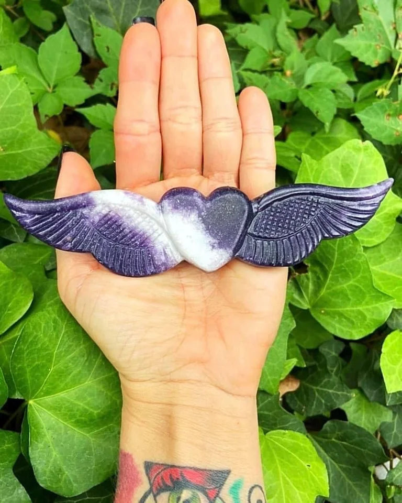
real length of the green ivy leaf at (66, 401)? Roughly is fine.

95 mm

